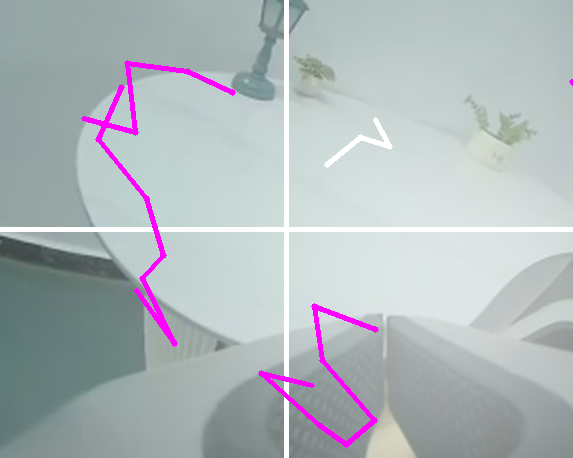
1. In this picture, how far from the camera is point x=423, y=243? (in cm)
About 34.3 cm
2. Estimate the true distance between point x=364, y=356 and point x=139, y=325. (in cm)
About 104.5 cm
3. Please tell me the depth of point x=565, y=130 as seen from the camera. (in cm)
About 91.7 cm
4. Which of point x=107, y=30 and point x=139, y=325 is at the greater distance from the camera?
Point x=139, y=325
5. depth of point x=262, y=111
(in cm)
About 47.9 cm
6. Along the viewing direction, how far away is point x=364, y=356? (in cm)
About 9.6 cm
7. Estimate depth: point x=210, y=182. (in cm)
About 30.9 cm
